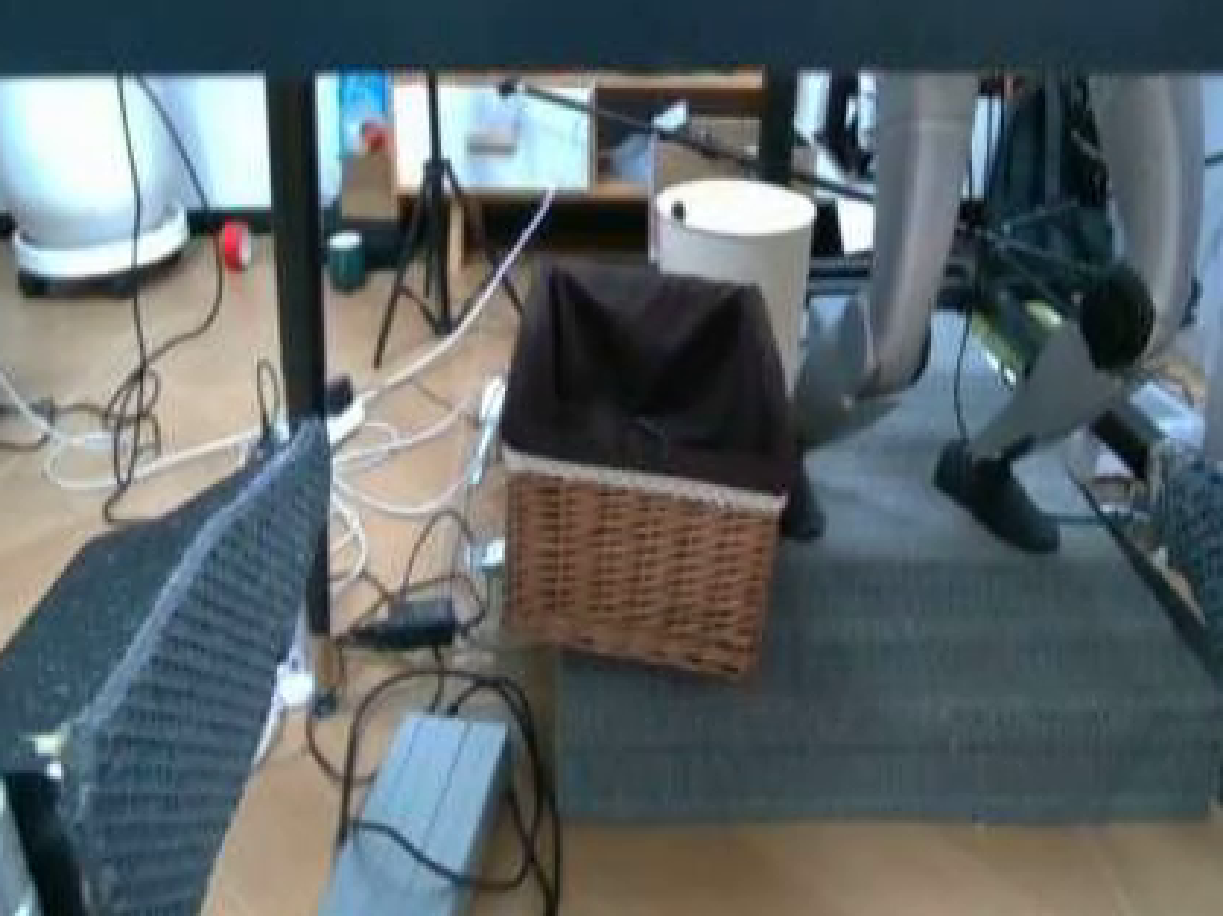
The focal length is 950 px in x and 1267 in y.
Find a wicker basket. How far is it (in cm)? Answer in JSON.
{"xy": [640, 567], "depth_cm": 104.5}
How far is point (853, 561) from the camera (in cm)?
127.7
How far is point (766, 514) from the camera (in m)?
1.020
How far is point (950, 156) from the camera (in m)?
1.008
